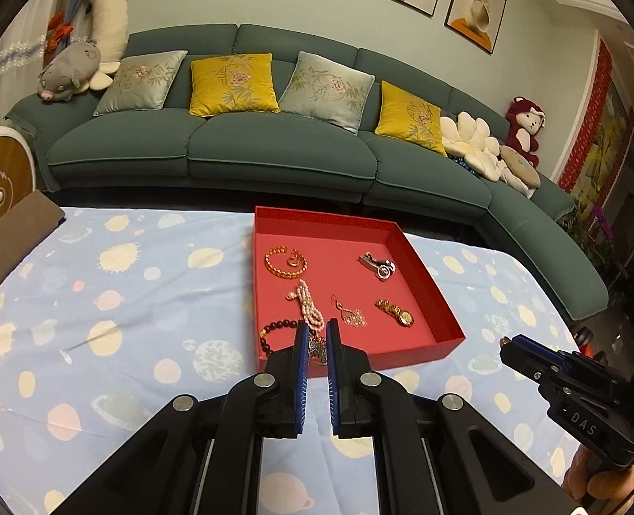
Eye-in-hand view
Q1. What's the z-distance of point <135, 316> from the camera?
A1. Point <135, 316> is at a depth of 24.2 centimeters.

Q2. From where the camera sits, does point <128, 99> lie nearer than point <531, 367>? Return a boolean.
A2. false

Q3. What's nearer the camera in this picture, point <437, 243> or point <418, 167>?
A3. Between point <437, 243> and point <418, 167>, the one that comes first in depth is point <437, 243>.

